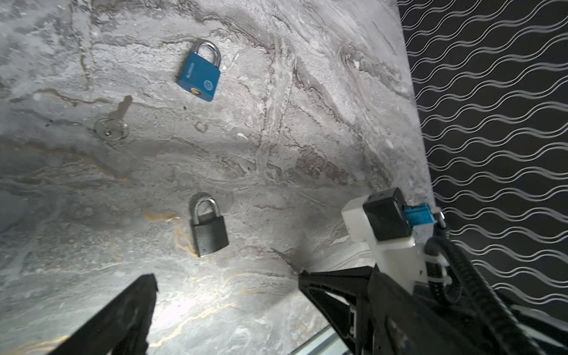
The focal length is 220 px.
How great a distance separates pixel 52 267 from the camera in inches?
5.74

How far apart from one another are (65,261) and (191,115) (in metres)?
0.149

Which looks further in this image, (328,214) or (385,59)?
(385,59)

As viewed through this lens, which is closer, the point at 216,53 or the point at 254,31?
the point at 216,53

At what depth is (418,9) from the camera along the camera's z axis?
2.221 feet

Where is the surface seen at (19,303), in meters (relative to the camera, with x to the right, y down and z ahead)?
(-0.171, 0.076, 0.135)

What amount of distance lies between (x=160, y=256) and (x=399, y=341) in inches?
7.20

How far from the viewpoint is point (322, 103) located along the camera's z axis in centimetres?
37.1

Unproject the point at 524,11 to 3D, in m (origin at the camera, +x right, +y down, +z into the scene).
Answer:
(0.535, -0.349, 0.524)

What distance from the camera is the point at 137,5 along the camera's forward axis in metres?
0.193

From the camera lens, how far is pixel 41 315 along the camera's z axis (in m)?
0.142

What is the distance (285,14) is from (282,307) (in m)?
0.384

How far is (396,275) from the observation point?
0.630 ft

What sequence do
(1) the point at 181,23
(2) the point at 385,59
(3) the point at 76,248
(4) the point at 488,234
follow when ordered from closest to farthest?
(3) the point at 76,248 → (1) the point at 181,23 → (2) the point at 385,59 → (4) the point at 488,234

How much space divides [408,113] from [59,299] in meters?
0.706

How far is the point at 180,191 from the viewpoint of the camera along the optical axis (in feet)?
0.684

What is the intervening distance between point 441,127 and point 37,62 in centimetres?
80.7

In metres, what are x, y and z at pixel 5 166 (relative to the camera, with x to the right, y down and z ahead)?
(-0.186, -0.007, 0.133)

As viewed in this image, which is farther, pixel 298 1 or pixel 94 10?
pixel 298 1

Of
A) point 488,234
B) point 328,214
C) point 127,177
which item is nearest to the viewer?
point 127,177

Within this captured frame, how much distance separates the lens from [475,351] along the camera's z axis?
0.063 m

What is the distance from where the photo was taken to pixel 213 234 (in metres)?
0.214

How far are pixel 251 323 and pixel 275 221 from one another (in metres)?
0.104
